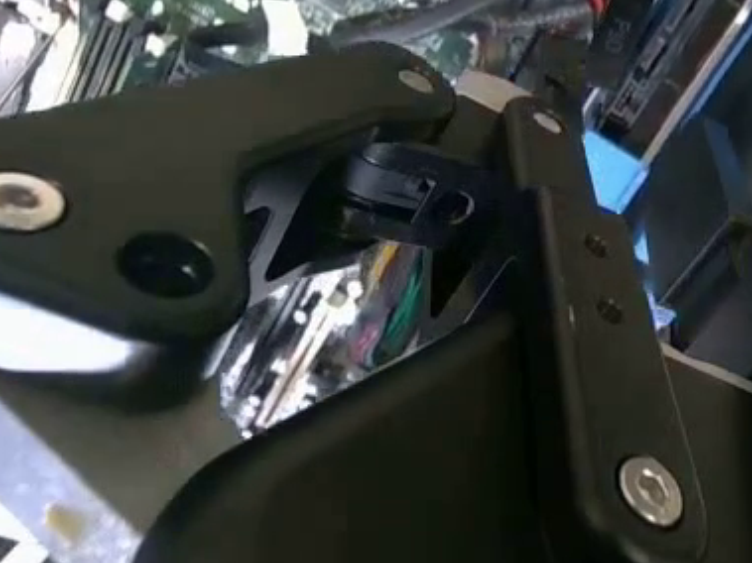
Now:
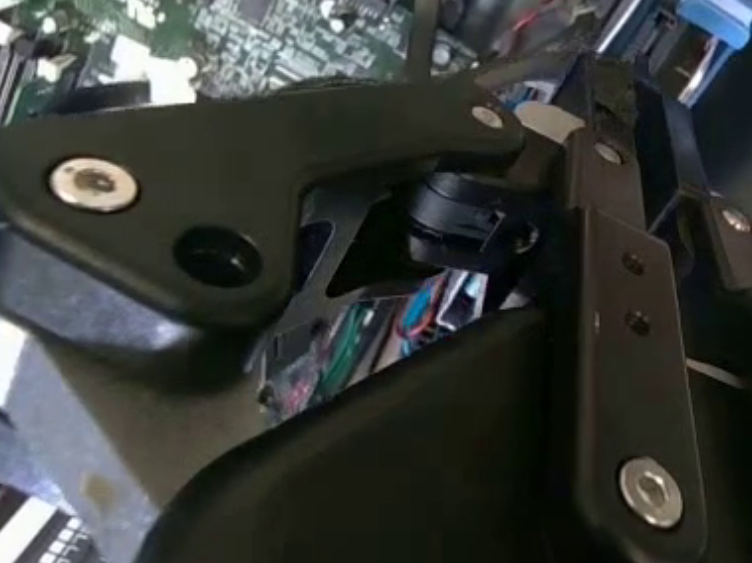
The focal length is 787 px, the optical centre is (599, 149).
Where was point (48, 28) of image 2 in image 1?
[157, 10]
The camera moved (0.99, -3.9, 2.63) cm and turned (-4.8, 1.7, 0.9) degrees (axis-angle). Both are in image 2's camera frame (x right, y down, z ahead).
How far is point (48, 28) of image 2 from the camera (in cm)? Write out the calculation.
In image 1: (157, 10)
Lens distortion: too large to triangulate
Estimated depth ≈ 30.1 cm
